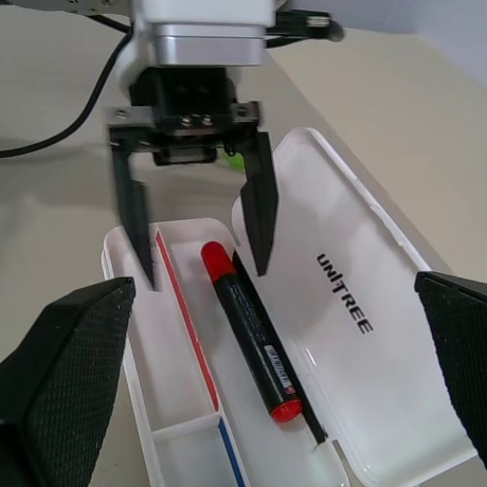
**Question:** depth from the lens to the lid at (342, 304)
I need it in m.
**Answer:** Depth: 0.241 m.

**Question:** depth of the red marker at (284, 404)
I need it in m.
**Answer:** Depth: 0.227 m.

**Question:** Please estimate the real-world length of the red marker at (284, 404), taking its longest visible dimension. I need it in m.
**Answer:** Probably 0.126 m.

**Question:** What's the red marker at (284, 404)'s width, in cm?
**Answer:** Probably around 1.8 cm.

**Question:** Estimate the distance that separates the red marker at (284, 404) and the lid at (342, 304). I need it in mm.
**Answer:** About 65 mm, straight-line.

